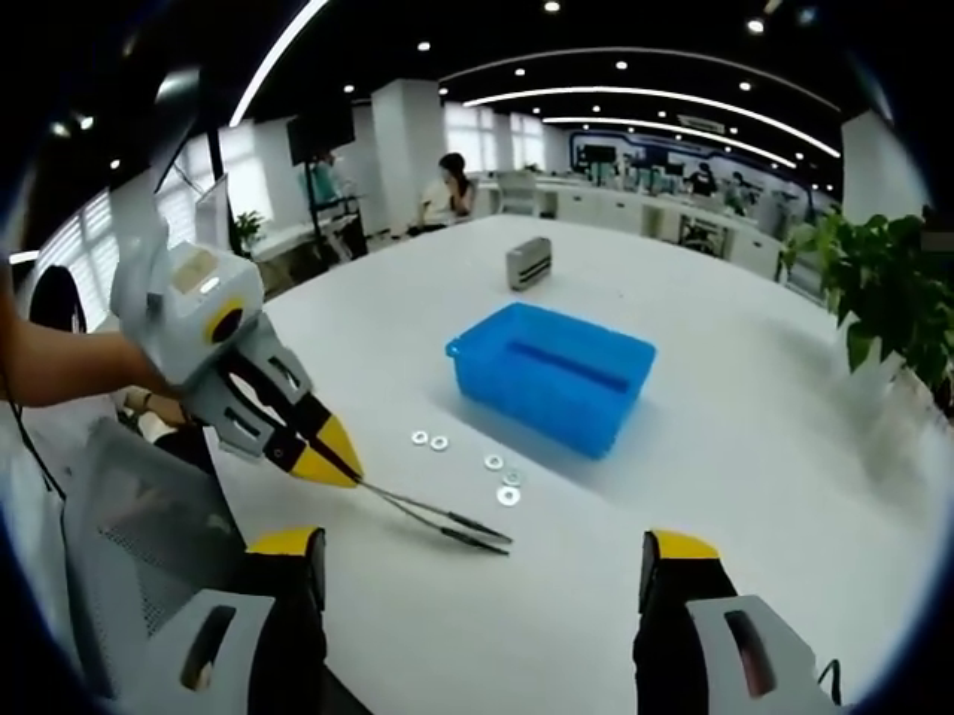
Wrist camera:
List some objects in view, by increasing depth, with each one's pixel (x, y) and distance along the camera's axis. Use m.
1. silver metal washer: [509, 496]; 0.220 m
2. blue plastic bin: [574, 382]; 0.311 m
3. gray metal box: [529, 262]; 0.489 m
4. green potted plant: [248, 225]; 2.122 m
5. gray mesh chair: [517, 189]; 2.624 m
6. black computer monitor: [653, 154]; 3.664 m
7. black computer monitor: [592, 154]; 4.201 m

